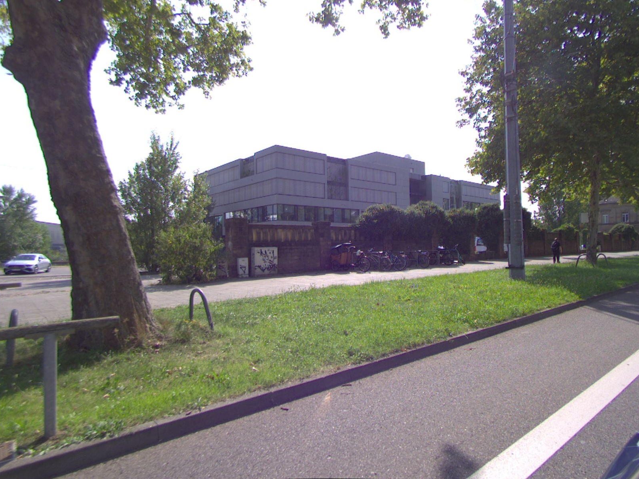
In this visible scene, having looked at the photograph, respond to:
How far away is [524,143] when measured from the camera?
16.7 m

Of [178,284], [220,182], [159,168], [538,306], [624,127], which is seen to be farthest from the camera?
[220,182]

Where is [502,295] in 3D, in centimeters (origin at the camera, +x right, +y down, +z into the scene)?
(411, 121, 882)

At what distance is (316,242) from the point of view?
1944cm

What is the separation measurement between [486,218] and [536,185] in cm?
994

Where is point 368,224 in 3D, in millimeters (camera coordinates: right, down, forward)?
(2721, -811, 21715)

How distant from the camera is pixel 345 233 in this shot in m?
21.1

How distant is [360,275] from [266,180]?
4727 centimetres

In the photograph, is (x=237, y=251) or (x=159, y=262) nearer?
(x=159, y=262)

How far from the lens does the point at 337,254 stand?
62.7 feet

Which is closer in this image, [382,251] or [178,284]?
[178,284]

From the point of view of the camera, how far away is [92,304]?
16.9ft

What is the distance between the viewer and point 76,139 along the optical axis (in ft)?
16.4

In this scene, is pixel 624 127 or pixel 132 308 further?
pixel 624 127

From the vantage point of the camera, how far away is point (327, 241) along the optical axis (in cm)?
1976

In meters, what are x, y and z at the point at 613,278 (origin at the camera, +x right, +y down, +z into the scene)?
(8.93, 1.14, 11.81)

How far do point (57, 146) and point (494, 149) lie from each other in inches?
668

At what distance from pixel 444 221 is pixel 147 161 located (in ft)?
66.7

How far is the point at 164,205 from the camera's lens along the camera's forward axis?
1088 inches

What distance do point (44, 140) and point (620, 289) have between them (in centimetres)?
1337

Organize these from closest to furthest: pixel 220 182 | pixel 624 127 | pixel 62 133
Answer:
pixel 62 133 → pixel 624 127 → pixel 220 182

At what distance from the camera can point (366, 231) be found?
2180cm

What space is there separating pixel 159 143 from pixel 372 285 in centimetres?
2112
